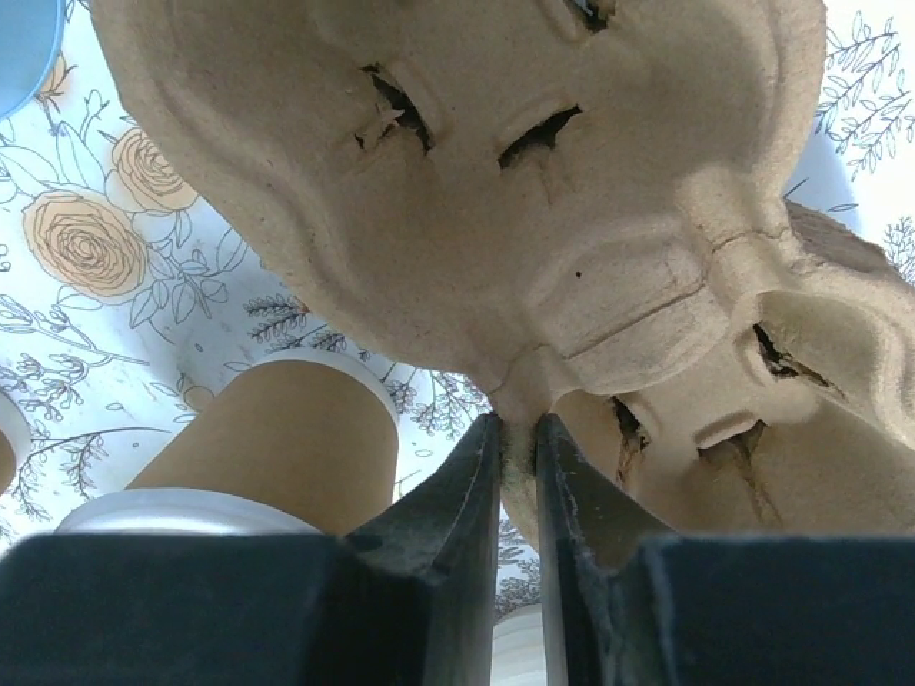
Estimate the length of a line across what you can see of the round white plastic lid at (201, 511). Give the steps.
Real size ≈ 4.9 cm
Endpoints: (76, 509), (286, 513)
Apparent size = √((286 − 76)² + (513 − 509)²) = 210 px
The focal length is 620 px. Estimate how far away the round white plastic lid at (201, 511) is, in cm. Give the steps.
Distance = focal length × real size ÷ apparent size = 620 × 4.9 ÷ 210 = 14.5 cm
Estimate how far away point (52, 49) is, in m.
0.17
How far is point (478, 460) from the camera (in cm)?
11.0
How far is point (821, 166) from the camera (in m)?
0.18
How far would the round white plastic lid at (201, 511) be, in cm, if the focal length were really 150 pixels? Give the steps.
Distance = focal length × real size ÷ apparent size = 150 × 4.9 ÷ 210 = 3.5 cm
